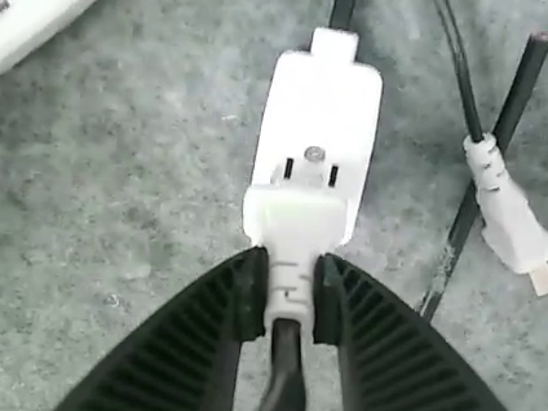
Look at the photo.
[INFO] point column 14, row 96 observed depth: 6.8 inches
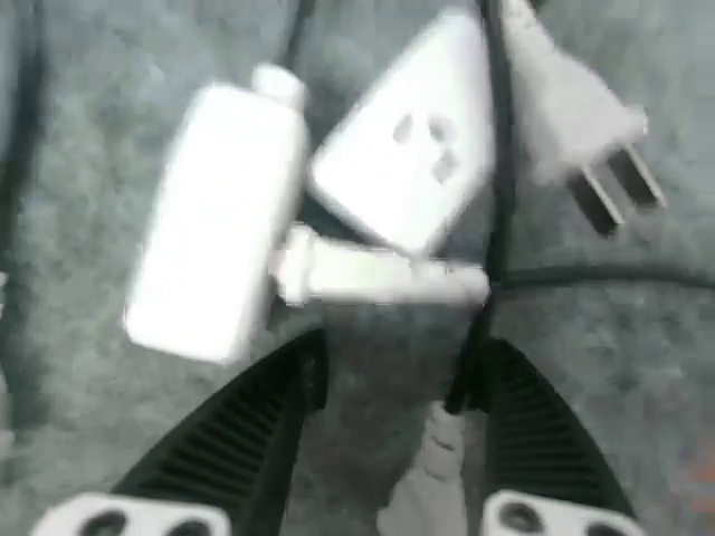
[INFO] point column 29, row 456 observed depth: 4.4 inches
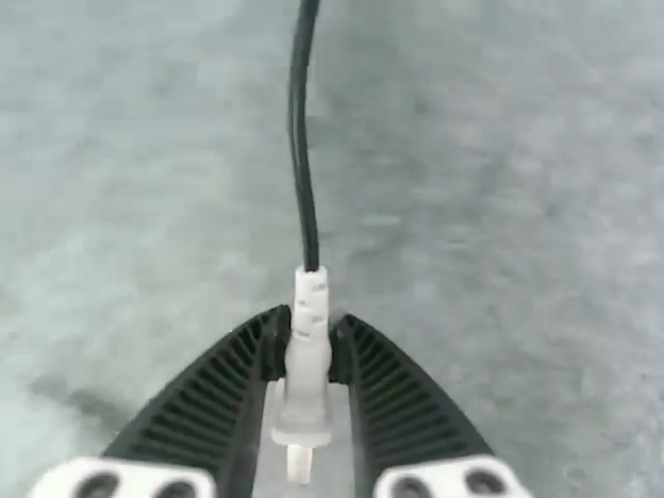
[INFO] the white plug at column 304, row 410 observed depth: 4.6 inches
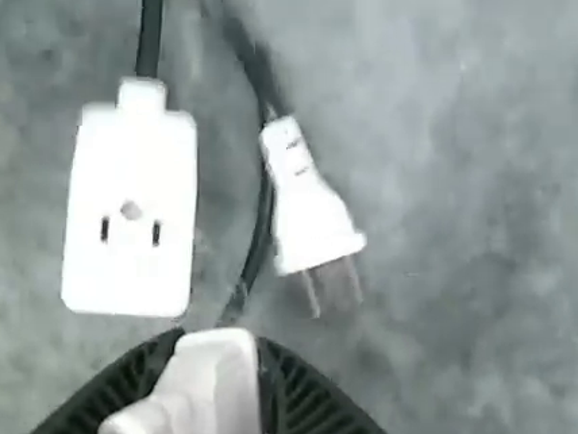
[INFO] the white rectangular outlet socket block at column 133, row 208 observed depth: 5.6 inches
